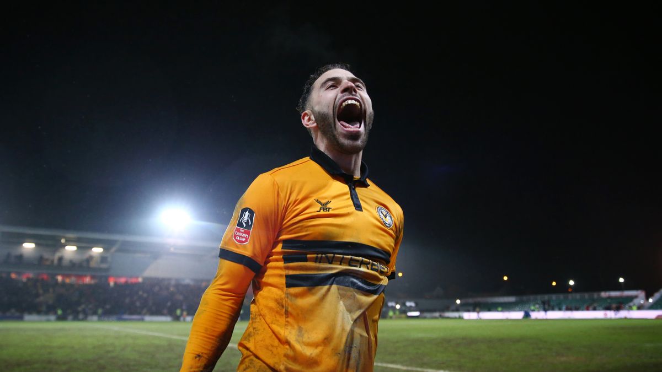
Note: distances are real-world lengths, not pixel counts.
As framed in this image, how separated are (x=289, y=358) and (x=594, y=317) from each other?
4279 cm

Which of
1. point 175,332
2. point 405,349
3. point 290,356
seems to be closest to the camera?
point 290,356

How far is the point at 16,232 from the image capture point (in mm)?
41281

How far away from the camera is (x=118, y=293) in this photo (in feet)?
155

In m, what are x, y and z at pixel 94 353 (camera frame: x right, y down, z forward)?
(-7.08, 5.01, 14.00)

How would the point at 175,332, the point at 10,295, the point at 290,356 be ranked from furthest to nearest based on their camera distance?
the point at 10,295, the point at 175,332, the point at 290,356

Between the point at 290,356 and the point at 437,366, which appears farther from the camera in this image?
the point at 437,366

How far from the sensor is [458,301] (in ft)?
226

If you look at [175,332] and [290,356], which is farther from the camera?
[175,332]

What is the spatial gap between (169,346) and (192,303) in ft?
115

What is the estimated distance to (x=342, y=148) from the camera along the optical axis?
7.91ft

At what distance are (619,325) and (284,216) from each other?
26.7 metres

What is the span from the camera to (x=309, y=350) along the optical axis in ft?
6.19

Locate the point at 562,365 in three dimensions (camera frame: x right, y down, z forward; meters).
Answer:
(5.10, 3.94, 10.29)

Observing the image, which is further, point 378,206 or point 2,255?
point 2,255

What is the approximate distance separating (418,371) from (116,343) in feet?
40.3

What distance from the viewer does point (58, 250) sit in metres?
49.2

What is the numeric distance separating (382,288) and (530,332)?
21671 millimetres

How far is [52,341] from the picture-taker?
17812 mm

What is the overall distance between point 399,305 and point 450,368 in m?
58.2

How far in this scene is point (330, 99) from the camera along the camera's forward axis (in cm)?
248

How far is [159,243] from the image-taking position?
4700 centimetres

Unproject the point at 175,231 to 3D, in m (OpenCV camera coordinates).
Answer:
(-15.89, 4.61, 47.75)
